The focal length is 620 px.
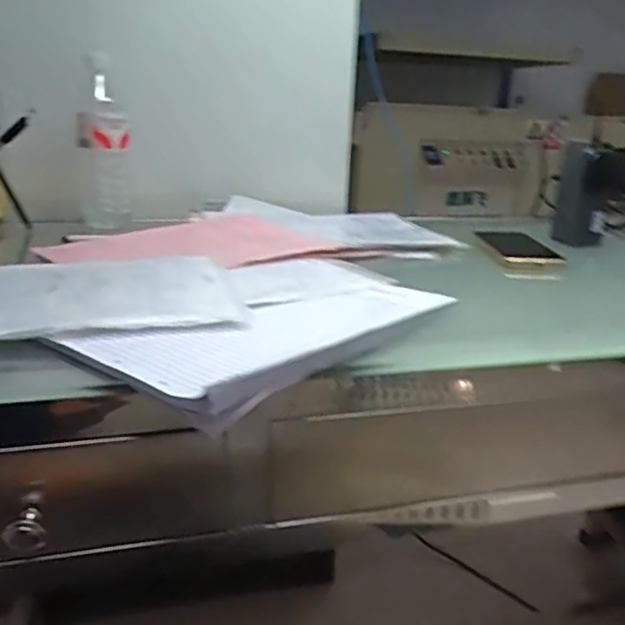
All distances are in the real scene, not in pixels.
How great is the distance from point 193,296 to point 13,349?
14.5 centimetres

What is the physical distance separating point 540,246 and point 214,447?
1.923 ft

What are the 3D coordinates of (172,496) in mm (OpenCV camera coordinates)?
(-101, 134, 447)

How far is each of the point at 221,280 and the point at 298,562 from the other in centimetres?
82.6

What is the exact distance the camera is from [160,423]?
402 millimetres

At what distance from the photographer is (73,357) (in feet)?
1.344

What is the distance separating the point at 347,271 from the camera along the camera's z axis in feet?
2.063

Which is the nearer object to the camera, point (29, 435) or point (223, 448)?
point (29, 435)

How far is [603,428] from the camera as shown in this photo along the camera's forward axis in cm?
50.7

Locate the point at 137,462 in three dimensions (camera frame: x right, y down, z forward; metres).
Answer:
(-0.119, 0.102, 0.421)

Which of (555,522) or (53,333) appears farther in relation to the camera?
(555,522)

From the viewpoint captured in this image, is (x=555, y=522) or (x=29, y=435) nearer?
(x=29, y=435)

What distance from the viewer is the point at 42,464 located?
0.403m

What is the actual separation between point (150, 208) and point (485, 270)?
18.70 inches

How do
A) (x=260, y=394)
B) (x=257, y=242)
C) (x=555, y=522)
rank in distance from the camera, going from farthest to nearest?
(x=555, y=522)
(x=257, y=242)
(x=260, y=394)

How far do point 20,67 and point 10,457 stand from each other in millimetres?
535

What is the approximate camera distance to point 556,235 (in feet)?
2.800

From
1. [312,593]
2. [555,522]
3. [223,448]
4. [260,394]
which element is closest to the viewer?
[260,394]

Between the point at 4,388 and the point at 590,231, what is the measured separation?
759 mm

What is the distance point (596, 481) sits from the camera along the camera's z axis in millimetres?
540

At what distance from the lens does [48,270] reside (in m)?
0.603

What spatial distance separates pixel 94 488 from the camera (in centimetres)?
42.4

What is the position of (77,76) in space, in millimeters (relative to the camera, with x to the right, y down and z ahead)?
(-316, -317, 829)
